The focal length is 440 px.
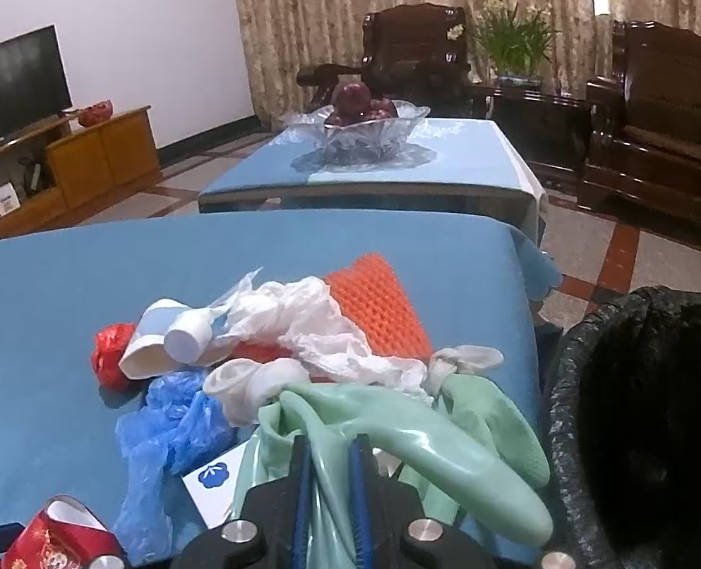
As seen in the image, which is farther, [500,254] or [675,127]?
[675,127]

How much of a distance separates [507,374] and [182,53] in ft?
12.693

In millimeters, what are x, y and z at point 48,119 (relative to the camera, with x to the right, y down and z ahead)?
(-2033, -1215, 2302)

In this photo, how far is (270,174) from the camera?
782 mm

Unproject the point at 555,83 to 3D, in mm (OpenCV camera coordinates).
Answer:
(1264, -1273, 2266)

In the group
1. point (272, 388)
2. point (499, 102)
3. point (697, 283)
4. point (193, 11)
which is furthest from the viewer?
point (193, 11)

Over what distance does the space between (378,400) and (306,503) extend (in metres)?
0.054

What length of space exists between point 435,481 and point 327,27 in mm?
3649

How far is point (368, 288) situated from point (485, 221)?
240 millimetres

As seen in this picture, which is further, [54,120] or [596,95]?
[54,120]

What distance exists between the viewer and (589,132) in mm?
1805

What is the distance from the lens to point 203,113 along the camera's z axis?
3.550 metres

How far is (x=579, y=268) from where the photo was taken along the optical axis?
1368mm

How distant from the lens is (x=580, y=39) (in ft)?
6.608

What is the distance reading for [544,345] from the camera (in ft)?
2.822

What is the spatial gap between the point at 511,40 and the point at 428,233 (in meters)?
1.905

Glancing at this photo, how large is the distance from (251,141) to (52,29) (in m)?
1.995

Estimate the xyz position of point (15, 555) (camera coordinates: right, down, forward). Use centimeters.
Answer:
(-16.8, 13.0, 13.5)

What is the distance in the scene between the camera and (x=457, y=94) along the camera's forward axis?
2336 mm

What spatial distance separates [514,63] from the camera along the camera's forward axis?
1.891m

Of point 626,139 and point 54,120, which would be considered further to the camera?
point 54,120

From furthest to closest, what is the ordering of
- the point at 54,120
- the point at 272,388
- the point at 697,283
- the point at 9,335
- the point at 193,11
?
1. the point at 193,11
2. the point at 54,120
3. the point at 697,283
4. the point at 9,335
5. the point at 272,388

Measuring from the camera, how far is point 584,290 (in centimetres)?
125.8
